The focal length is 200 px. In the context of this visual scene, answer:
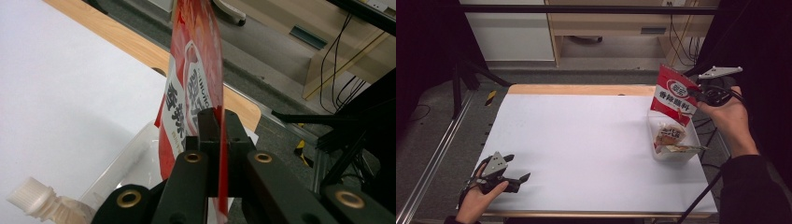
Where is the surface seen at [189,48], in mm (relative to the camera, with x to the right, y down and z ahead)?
(-4, -37, 120)

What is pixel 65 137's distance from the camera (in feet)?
1.011

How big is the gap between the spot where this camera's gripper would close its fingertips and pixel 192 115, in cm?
2.9

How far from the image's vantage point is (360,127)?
999mm

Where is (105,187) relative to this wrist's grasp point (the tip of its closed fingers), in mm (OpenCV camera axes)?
(-137, 100, 171)

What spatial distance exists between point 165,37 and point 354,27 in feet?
3.742

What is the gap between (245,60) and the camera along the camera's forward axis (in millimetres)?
1539

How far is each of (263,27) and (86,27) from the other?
1.753 meters

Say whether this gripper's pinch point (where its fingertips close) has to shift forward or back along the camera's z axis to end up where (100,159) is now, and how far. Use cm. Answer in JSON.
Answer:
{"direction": "forward", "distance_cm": 19.1}

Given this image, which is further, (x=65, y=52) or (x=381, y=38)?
(x=381, y=38)

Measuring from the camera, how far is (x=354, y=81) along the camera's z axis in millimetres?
1377

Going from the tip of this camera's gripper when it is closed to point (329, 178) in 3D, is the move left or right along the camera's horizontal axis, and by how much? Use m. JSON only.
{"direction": "right", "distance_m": 0.671}

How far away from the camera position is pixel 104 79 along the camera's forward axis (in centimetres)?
38.4

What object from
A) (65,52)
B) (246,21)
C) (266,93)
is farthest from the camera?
(246,21)

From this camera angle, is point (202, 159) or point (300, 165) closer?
point (202, 159)

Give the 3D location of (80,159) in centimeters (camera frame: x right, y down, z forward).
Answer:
(-17.2, 7.0, 29.7)

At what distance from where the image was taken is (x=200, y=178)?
0.062m

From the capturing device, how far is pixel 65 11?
19.04 inches

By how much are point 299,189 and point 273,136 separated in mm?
1277

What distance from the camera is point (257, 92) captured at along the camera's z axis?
1.382m

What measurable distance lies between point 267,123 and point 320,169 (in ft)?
1.268

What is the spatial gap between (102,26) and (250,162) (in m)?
0.538

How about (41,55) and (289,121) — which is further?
(289,121)

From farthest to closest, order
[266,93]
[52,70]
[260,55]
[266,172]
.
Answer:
1. [260,55]
2. [266,93]
3. [52,70]
4. [266,172]

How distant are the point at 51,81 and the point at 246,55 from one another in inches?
56.45

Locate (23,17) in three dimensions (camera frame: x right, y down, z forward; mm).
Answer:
(-359, -195, 417)

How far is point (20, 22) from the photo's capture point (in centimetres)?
40.6
